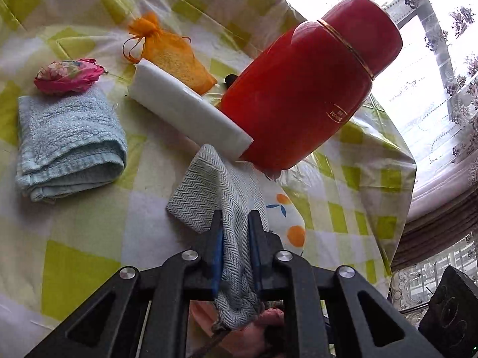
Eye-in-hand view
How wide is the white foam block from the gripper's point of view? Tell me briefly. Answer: The white foam block: about 4 cm.
